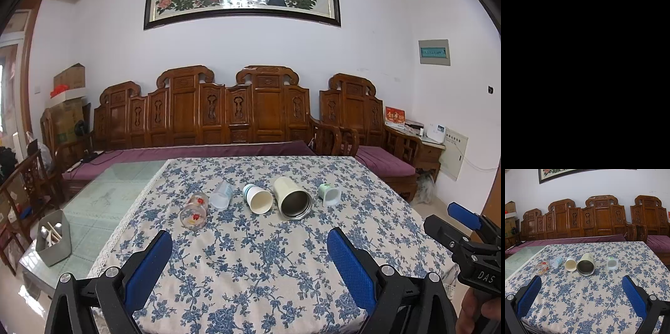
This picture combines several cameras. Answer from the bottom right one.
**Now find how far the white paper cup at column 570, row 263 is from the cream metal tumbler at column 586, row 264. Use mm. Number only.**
88

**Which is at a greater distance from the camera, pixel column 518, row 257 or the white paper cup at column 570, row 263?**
pixel column 518, row 257

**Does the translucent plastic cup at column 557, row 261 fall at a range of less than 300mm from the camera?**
No.

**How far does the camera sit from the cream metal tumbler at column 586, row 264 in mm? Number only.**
529

